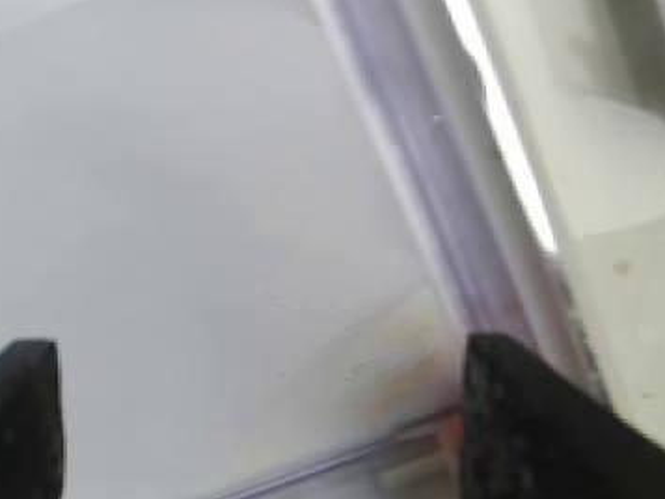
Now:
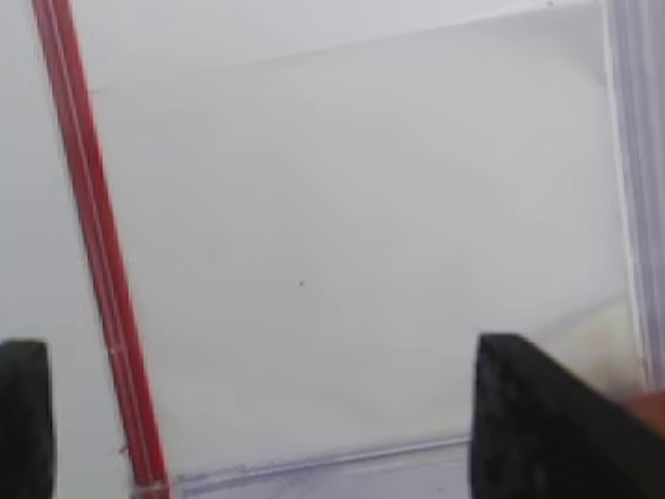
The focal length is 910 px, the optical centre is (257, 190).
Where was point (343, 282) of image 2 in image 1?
[69, 338]
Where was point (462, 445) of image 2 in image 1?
[274, 489]
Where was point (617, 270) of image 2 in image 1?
[406, 251]
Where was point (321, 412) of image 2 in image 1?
[93, 488]
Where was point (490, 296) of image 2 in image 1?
[256, 316]
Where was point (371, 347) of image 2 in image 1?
[129, 404]
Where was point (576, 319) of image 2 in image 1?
[370, 319]
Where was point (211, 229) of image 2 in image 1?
out of view
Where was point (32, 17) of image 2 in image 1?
out of view
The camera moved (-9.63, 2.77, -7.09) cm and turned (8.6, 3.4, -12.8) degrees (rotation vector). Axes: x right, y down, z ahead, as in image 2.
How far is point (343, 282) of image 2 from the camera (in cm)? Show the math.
In image 1: (69, 338)
Lens distortion: small
With the camera's turn undone = (69, 338) rotated by (-8.6, -3.4, 12.8) degrees = (-40, 430)
Shift in x = -40 - 343 = -383 px
Pixels from centre = -40 - 257 = -297 px
Depth = (focal length * move right - pixels from centre * move ahead) / shift = (910 * (-9.63) - (-297) * (-7.09)) / (-383) = (-8763.3 - 2105.73) / (-383) = -10869.03 / (-383) = 28.4 cm
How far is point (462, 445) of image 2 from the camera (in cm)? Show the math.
In image 1: (274, 489)
Lens distortion: small
With the camera's turn undone = (274, 489) rotated by (-8.6, -3.4, 12.8) degrees = (133, 639)
Shift in x = 133 - 462 = -329 px
Pixels from centre = 133 - 257 = -124 px
Depth = (focal length * move right - pixels from centre * move ahead) / shift = (910 * (-9.63) - (-124) * (-7.09)) / (-329) = (-8763.3 - 879.16) / (-329) = -9642.46 / (-329) = 29.3 cm
